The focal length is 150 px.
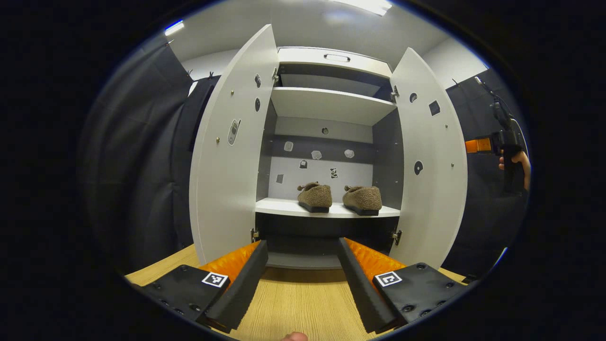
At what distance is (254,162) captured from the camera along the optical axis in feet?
1.298

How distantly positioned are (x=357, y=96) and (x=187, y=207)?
120.9cm

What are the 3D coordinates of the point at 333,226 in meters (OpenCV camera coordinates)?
(0.154, 0.290, 0.681)

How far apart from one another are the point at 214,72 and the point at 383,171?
63.18 inches

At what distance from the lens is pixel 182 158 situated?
2.586 ft

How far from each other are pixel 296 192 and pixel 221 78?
62.3cm

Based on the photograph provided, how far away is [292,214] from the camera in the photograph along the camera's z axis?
431mm

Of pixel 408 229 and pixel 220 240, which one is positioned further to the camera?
pixel 408 229

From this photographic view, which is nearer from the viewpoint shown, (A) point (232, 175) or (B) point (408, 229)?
(A) point (232, 175)

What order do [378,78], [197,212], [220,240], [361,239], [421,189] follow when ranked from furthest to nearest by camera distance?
1. [361,239]
2. [378,78]
3. [421,189]
4. [220,240]
5. [197,212]

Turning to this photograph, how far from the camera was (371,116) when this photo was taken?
0.603 meters

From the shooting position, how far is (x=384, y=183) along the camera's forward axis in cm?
58.1

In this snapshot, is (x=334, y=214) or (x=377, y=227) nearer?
(x=334, y=214)

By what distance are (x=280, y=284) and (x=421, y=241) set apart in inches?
21.09

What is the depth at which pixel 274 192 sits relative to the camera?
0.722m

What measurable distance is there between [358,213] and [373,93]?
667 millimetres

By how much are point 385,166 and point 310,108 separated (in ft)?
1.433

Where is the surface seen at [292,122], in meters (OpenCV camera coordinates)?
(-0.044, -0.291, 0.726)

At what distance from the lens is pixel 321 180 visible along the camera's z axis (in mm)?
722

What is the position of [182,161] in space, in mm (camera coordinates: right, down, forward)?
(-799, -95, 790)

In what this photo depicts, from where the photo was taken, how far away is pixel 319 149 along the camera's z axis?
72.4 centimetres

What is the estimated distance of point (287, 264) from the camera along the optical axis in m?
0.428

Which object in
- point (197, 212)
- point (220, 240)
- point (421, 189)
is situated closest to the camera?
point (197, 212)
